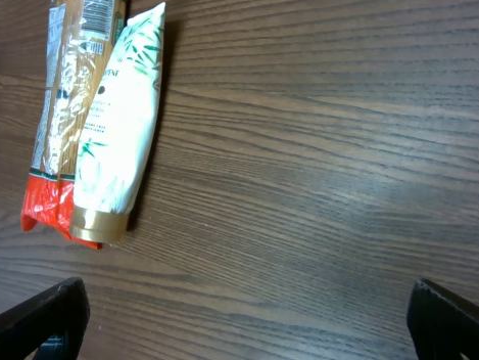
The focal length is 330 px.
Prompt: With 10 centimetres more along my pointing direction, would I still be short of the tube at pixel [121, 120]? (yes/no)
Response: yes

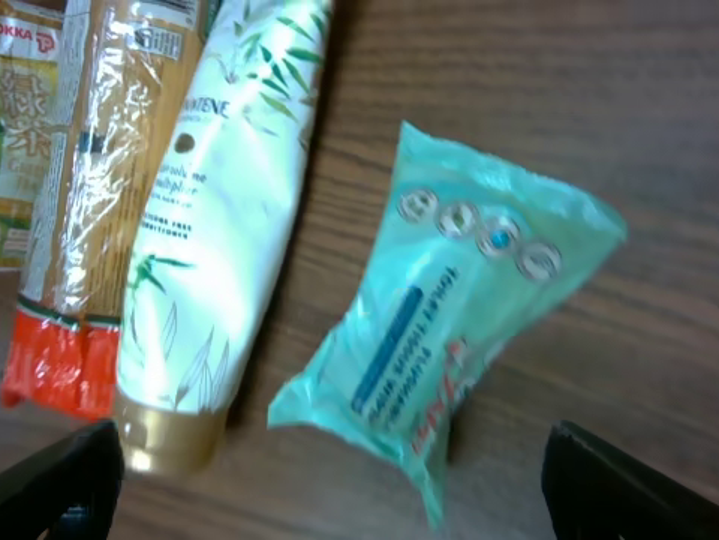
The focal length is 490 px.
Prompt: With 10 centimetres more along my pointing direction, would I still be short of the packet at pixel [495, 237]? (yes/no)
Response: no

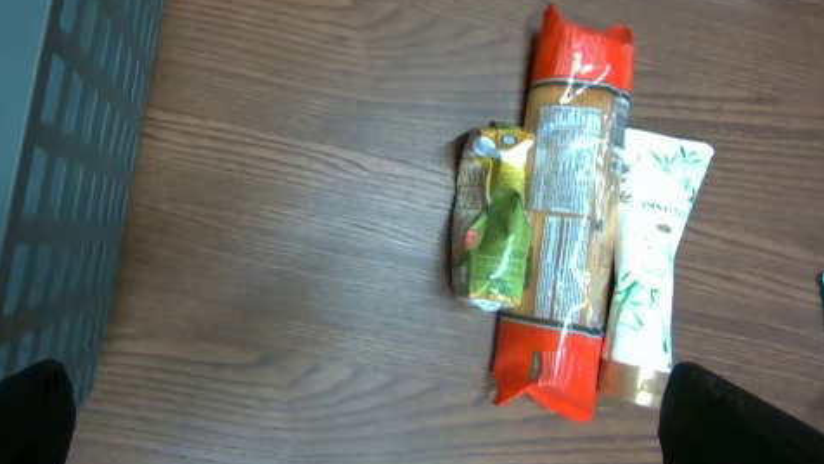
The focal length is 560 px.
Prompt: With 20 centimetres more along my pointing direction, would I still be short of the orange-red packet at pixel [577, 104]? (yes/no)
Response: yes

